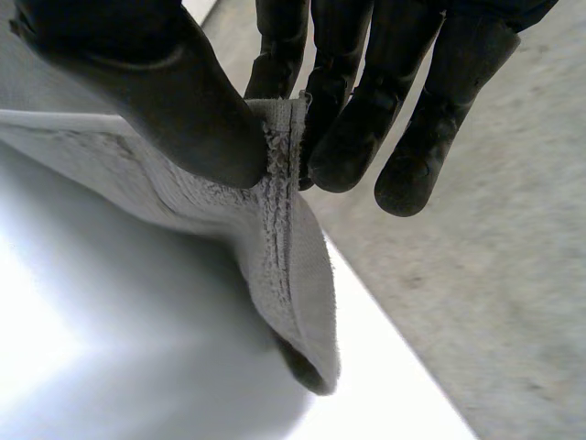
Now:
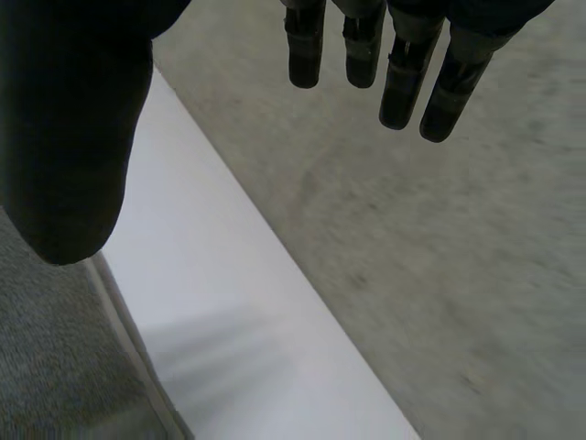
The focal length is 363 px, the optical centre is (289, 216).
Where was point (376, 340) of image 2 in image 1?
[433, 342]
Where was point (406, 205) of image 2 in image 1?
[463, 203]
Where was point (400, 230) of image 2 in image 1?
[458, 229]
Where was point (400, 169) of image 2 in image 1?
[457, 166]
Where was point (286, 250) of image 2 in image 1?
[336, 250]
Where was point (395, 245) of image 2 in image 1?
[452, 244]
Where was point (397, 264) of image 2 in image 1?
[455, 263]
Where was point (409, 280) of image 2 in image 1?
[468, 279]
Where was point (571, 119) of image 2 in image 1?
out of view
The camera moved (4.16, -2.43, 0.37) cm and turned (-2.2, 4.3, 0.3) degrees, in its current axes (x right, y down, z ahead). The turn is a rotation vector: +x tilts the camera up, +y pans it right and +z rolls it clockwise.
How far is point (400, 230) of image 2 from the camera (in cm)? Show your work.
Match in image 1: (458, 229)
Lens distortion: small
Without the rotation = (458, 229) rotated by (2.2, -4.3, -0.3) degrees = (426, 214)
Shift in x = 426 - 400 = 26 px
Pixels from centre = 426 - 289 = 137 px
Depth = (focal length * move right - pixels from centre * move ahead) / shift = (363 * 4.16 - 137 * 0.37) / 26 = (1510.08 - 50.69) / 26 = 1459.39 / 26 = 56.1 cm
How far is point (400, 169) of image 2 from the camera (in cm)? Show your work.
Match in image 1: (457, 166)
Lens distortion: small
Without the rotation = (457, 166) rotated by (2.2, -4.3, -0.3) degrees = (426, 153)
Shift in x = 426 - 400 = 26 px
Pixels from centre = 426 - 289 = 137 px
Depth = (focal length * move right - pixels from centre * move ahead) / shift = (363 * 4.16 - 137 * 0.37) / 26 = (1510.08 - 50.69) / 26 = 1459.39 / 26 = 56.1 cm
